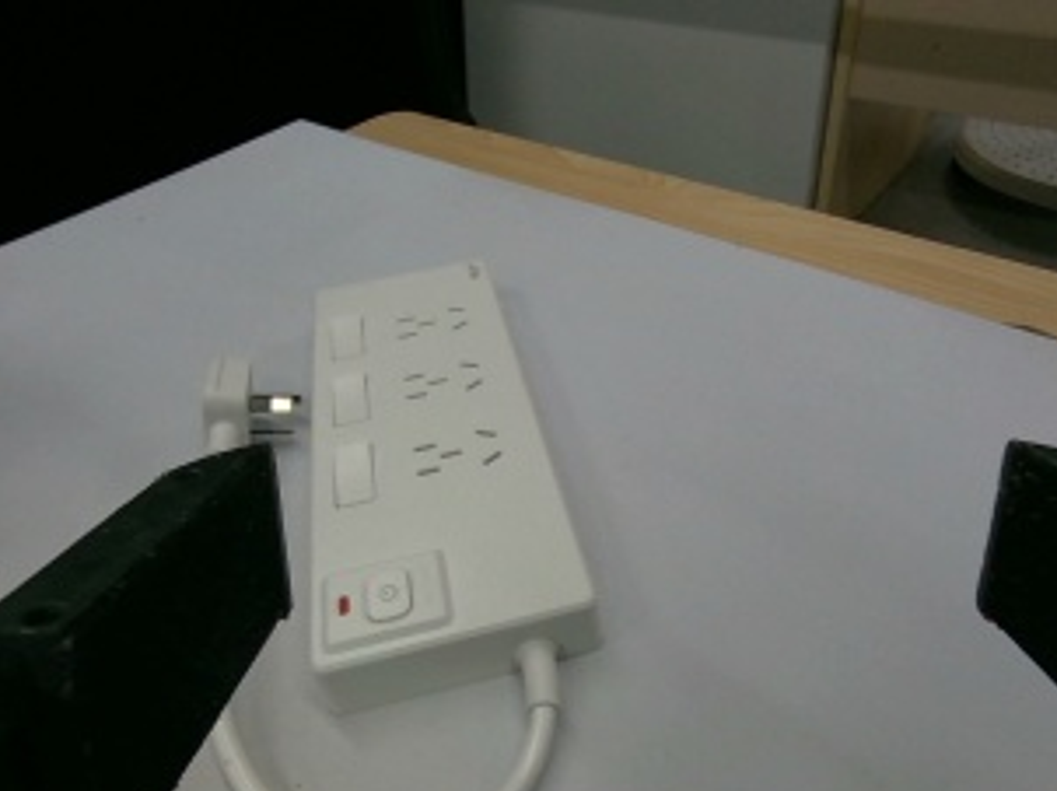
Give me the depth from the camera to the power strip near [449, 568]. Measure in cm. approximately 23.8 cm
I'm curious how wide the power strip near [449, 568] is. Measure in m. approximately 0.083 m
